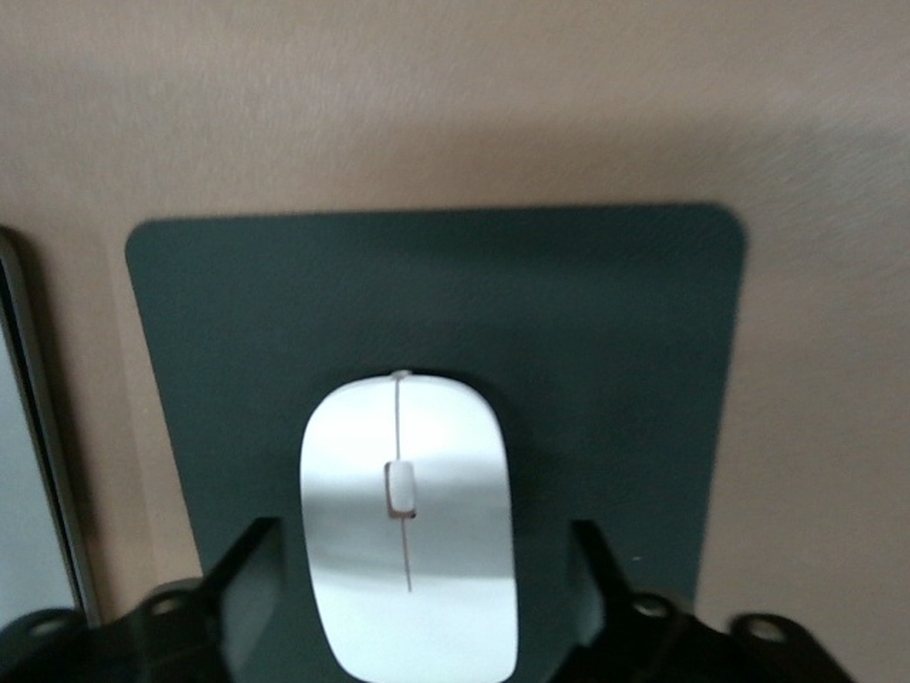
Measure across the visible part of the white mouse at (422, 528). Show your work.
Actual span ≈ 5.7 cm
Edge pixels: (305, 536), (511, 523)
Apparent span = √((511 − 305)² + (536 − 523)²) = 206 px
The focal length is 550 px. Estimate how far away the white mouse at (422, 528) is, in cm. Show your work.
Distance from the camera = focal length × actual span / apparent span = 550 × 5.7 / 206 = 15.2 cm
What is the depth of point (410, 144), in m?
0.14
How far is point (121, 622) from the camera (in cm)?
11.1
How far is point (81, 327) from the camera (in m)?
0.16
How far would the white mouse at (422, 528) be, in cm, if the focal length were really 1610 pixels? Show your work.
Distance from the camera = focal length × actual span / apparent span = 1610 × 5.7 / 206 = 44.5 cm
